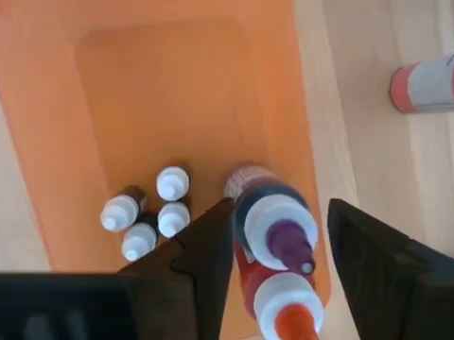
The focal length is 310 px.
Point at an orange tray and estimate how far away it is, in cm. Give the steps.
Pixel: (147, 84)
Opposite edges: (13, 139), (304, 102)
Span in pixels = sqrt((304 - 13)^2 + (139 - 102)^2) = 293 px
Physical span: about 18.3 cm
Depth = focal length * physical span / span in pixels = 310 * 18.3 / 293 = 19.4 cm
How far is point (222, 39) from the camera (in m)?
0.194
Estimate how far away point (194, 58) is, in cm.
19.3
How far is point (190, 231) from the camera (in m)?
0.079
